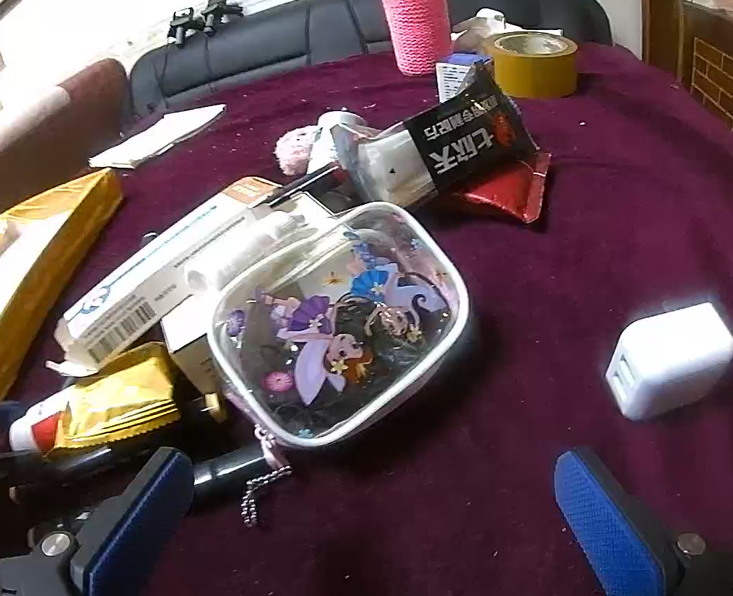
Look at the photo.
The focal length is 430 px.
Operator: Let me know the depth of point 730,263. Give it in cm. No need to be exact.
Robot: about 19 cm
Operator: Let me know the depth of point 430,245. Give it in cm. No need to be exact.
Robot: about 17 cm
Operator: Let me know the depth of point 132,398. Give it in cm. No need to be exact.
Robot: about 17 cm
